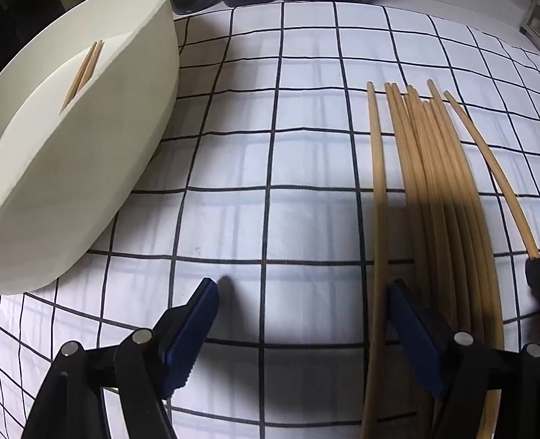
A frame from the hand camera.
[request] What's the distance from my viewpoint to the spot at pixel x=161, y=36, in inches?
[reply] The depth of the spot at pixel x=161, y=36 is 4.4 inches.
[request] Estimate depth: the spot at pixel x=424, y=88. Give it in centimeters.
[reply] Looking through the camera, the spot at pixel x=424, y=88 is about 16.0 centimeters away.
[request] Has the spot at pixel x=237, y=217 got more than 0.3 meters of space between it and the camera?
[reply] No
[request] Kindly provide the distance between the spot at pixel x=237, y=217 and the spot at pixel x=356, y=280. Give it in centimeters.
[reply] Between the spot at pixel x=237, y=217 and the spot at pixel x=356, y=280, the distance is 6.6 centimeters.
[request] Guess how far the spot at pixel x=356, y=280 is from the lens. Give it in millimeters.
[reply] The distance from the camera to the spot at pixel x=356, y=280 is 120 millimeters.
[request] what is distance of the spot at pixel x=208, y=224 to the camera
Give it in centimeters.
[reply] The spot at pixel x=208, y=224 appears at a camera distance of 13.9 centimeters.
